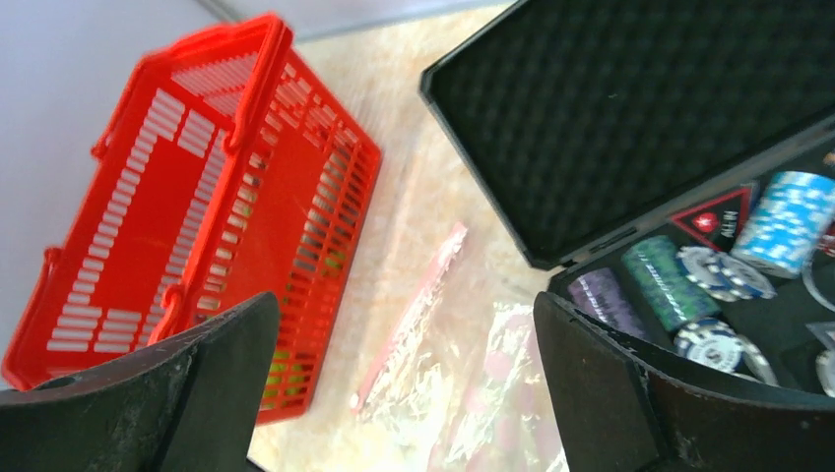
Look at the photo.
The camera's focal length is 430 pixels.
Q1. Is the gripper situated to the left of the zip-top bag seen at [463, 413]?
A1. yes

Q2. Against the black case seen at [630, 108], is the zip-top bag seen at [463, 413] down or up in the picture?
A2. down

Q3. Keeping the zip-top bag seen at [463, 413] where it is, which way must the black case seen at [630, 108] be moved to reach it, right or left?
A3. left

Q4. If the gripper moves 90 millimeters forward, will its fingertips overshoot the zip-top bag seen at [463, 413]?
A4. yes

